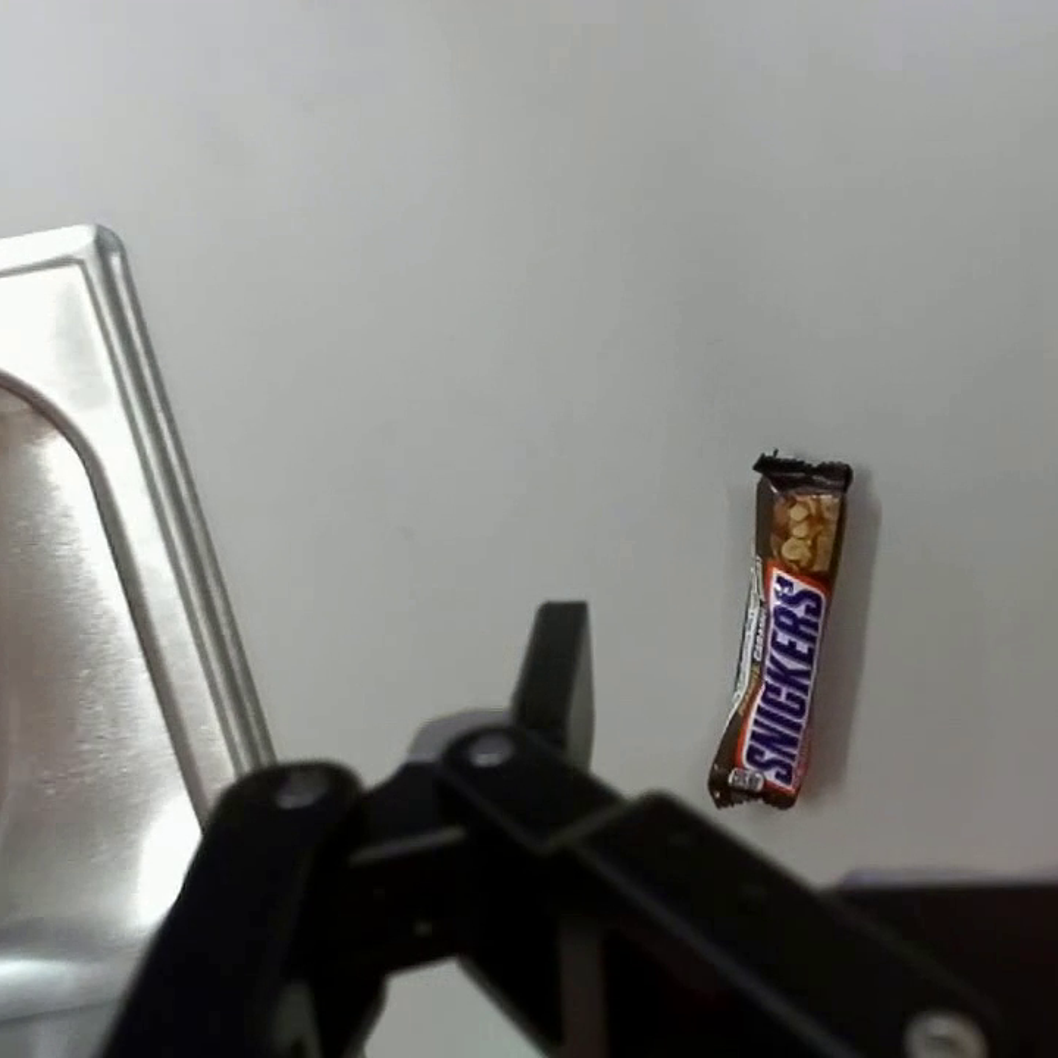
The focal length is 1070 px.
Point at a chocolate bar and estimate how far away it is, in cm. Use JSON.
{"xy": [761, 758], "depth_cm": 37.8}
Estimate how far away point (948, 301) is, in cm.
36.4
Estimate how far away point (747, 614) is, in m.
0.387
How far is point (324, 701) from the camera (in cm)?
39.4
